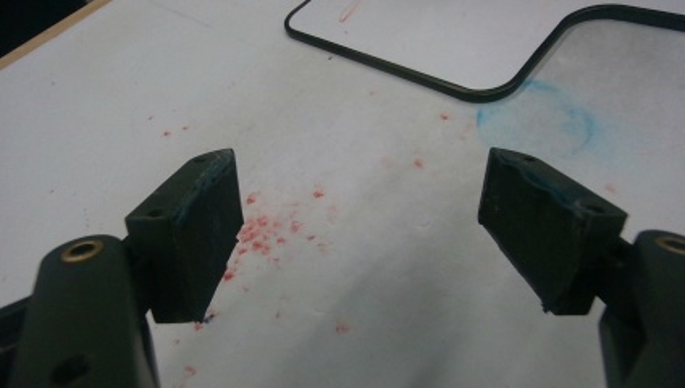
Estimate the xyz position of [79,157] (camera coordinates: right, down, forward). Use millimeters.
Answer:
(-158, -22, 209)

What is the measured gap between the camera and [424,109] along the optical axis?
6.60 inches

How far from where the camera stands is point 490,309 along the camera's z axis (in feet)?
0.371

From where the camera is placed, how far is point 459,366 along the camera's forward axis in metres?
0.106

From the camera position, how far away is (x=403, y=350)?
112 millimetres

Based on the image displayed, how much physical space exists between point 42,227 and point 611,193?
10.29 inches

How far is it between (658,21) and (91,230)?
0.947ft

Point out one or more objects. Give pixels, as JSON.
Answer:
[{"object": "faint blue ring", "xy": [537, 125]}]

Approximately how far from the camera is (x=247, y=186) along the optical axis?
166mm

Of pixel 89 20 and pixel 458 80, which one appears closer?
pixel 458 80

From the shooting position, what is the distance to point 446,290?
4.71 inches

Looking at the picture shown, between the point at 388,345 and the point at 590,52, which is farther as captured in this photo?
the point at 590,52

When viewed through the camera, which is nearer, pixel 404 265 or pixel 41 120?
pixel 404 265

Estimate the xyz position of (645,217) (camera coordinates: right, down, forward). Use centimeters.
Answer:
(10.3, 0.8, 11.8)

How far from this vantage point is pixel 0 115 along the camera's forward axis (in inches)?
10.21

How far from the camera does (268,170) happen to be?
0.168 m

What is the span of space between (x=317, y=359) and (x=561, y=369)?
73 millimetres
